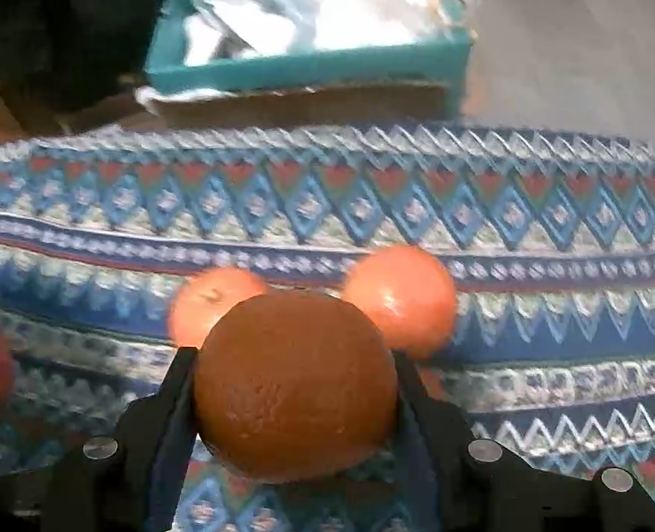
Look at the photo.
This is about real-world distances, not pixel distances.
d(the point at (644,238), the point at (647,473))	16 centimeters.
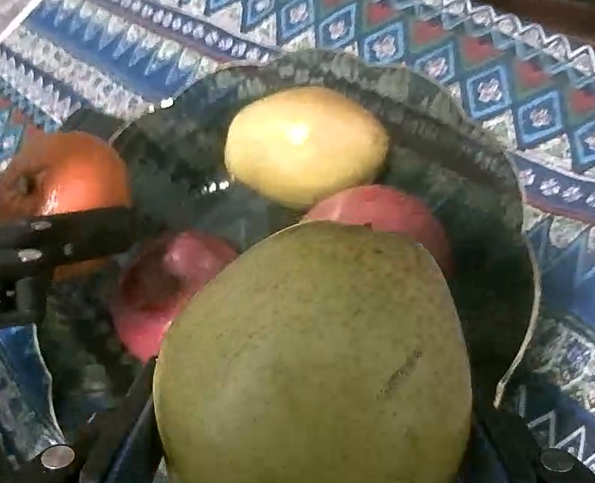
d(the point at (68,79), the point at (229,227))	23 centimeters.
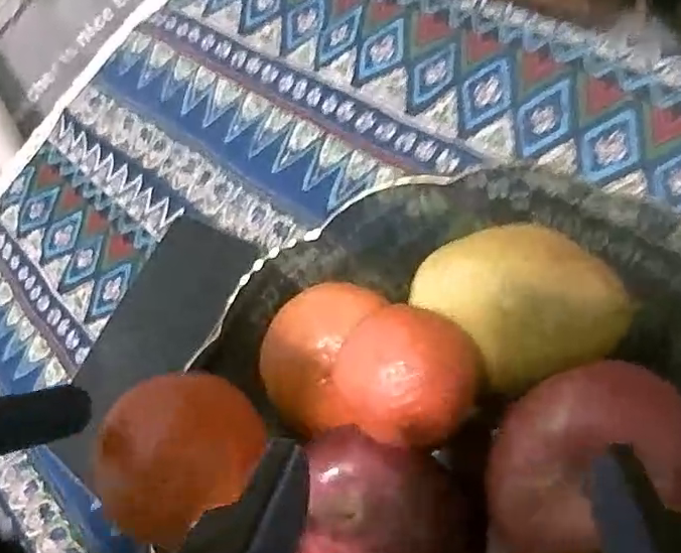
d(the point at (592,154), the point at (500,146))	5 centimeters.
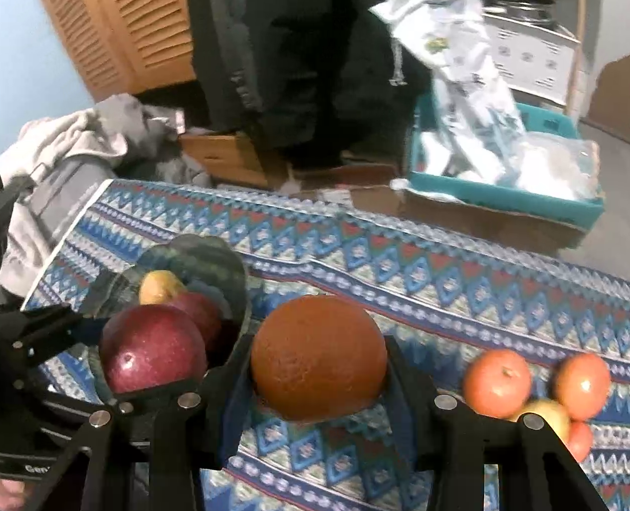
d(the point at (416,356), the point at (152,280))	30 centimeters.
